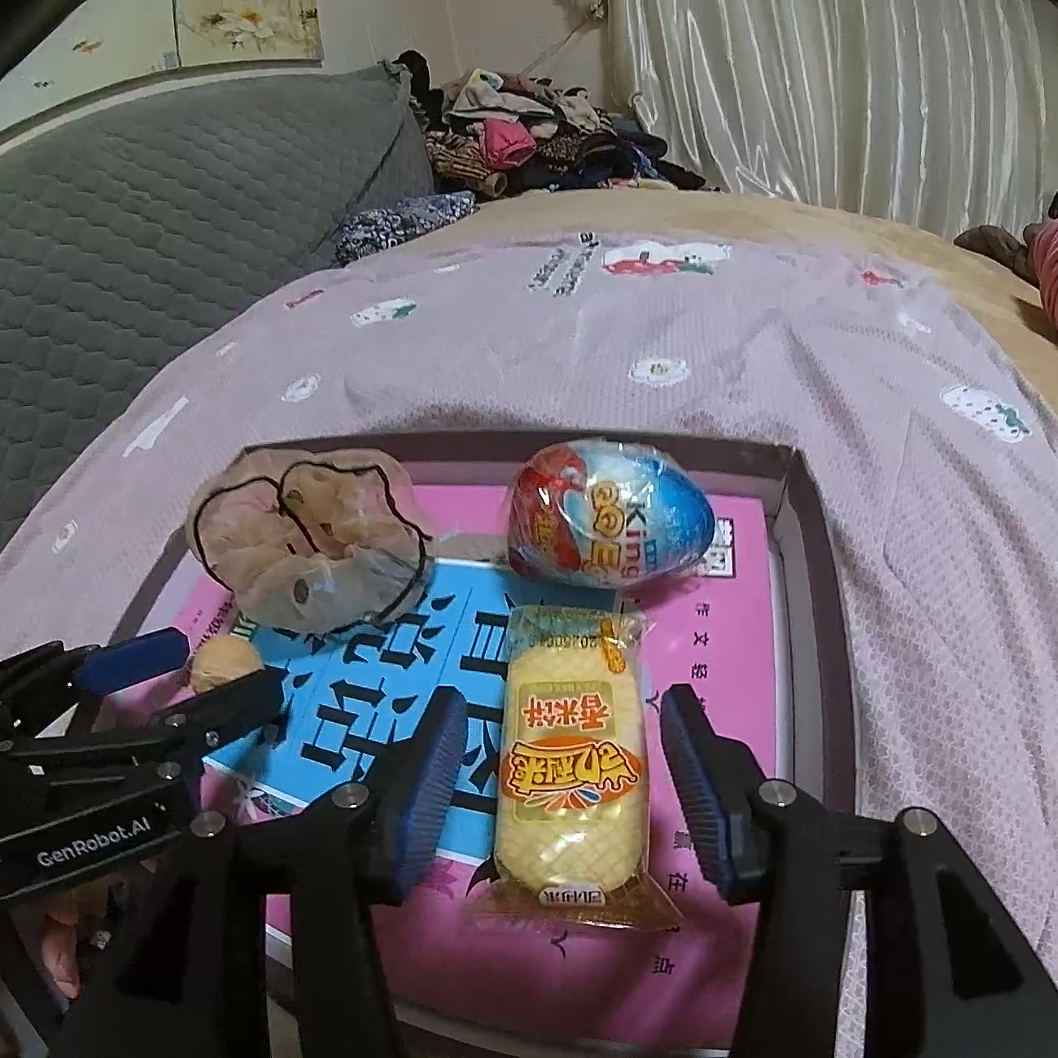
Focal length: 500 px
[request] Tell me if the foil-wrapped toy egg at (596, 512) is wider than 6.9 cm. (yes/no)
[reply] no
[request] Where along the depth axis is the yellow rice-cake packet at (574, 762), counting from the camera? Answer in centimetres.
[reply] That's 12.5 cm.
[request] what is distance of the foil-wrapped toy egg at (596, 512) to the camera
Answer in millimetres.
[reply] Looks like 159 mm.
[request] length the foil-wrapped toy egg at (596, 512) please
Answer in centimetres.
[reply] Around 7.3 cm, longest side.
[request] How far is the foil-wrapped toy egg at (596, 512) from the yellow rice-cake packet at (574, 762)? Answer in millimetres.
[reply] The distance is about 77 mm.
